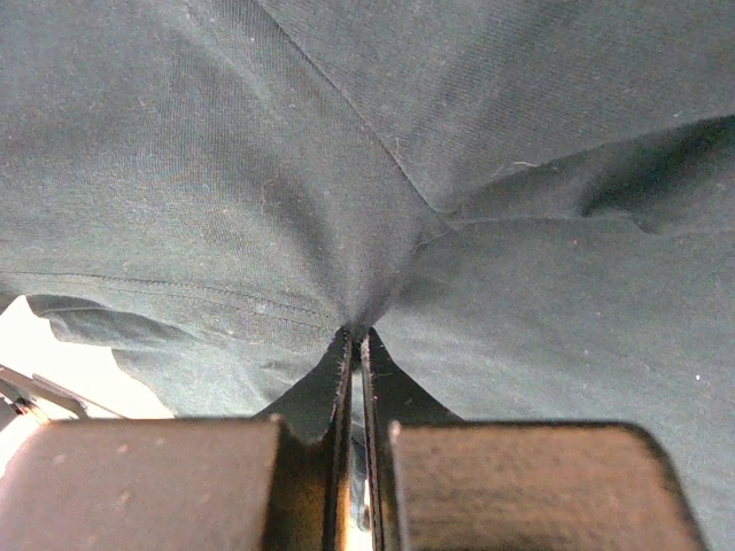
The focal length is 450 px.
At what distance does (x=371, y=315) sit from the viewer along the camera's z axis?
139mm

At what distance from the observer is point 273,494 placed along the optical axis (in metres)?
0.03

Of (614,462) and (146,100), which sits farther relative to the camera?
(146,100)

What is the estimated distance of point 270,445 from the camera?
32 millimetres

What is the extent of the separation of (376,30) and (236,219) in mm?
65

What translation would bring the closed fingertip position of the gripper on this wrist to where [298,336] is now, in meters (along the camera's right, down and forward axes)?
(-0.022, 0.003, 0.013)

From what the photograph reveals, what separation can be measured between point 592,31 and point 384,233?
64mm

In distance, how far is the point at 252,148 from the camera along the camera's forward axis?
0.12m

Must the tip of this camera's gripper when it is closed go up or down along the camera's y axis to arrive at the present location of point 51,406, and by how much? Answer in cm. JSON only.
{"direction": "down", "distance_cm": 10.0}

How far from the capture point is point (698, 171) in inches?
3.47

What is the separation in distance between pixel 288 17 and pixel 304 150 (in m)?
0.03

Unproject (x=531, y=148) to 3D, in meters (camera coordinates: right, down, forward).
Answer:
(0.036, -0.027, 0.095)

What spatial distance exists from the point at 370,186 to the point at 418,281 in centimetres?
3.7

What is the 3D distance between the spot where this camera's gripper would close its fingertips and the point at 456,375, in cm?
4.3

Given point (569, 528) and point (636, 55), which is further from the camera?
point (636, 55)

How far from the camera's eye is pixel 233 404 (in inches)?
9.85

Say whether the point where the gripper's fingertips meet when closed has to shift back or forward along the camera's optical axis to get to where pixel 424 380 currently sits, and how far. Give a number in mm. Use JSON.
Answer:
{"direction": "forward", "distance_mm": 27}

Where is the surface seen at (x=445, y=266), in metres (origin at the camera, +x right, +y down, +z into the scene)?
(0.024, -0.002, 0.132)

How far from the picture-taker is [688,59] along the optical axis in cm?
7.7

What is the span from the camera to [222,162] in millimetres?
120

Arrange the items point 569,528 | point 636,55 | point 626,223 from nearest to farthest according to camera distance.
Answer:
point 569,528
point 636,55
point 626,223

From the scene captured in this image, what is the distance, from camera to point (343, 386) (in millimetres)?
92

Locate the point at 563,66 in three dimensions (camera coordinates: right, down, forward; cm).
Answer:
(3.8, -4.0, 8.4)

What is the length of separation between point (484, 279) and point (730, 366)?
6.8 centimetres

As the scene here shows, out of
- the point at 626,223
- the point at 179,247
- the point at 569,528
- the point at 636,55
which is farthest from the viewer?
the point at 179,247

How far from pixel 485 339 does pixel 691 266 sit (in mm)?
59
